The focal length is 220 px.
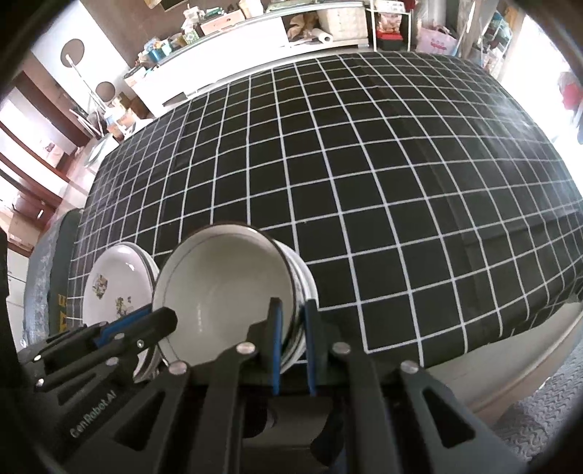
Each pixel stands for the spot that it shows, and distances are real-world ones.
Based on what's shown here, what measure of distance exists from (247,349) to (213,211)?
0.245m

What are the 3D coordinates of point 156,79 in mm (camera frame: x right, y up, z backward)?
(-974, 1200, -1028)

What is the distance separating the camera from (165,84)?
1.109 m

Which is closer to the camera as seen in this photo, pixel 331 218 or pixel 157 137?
pixel 331 218

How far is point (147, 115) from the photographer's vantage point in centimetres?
134.9

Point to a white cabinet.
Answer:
(226, 40)

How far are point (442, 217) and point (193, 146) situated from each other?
0.414m

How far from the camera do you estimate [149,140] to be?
41.9 cm

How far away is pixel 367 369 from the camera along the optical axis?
0.213 ft

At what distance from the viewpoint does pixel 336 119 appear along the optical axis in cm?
29.8

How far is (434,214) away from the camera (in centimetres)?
22.1

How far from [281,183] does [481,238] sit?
266 mm

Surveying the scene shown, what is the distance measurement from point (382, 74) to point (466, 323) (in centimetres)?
45.3

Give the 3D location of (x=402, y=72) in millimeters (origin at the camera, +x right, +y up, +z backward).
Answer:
(233, 366, -317)

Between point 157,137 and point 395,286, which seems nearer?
point 395,286

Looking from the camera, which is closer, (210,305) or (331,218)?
(210,305)

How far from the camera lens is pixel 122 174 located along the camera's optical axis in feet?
1.323

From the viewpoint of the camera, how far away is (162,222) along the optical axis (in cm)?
30.8
